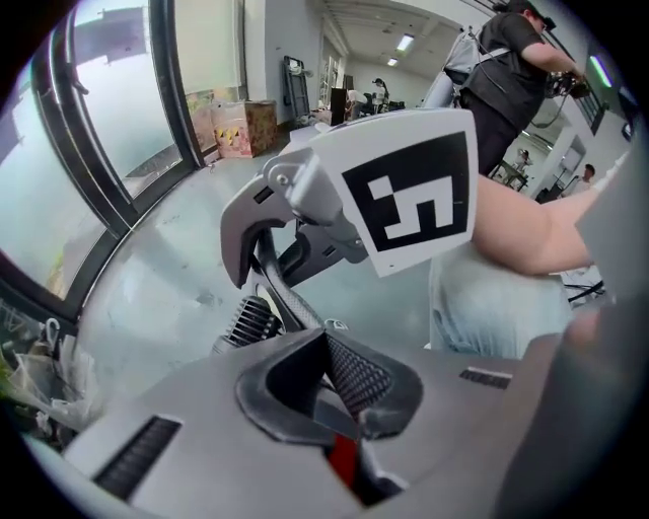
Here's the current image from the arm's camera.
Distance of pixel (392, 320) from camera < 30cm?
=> no
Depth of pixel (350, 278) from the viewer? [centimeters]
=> It's about 61.8cm away.
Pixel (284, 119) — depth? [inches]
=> It's roughly 71.3in from the lens.
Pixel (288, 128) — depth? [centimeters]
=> Depth: 190.7cm.
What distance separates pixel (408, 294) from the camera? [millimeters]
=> Around 594mm.
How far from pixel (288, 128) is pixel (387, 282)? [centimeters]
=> My estimate is 259.3cm.
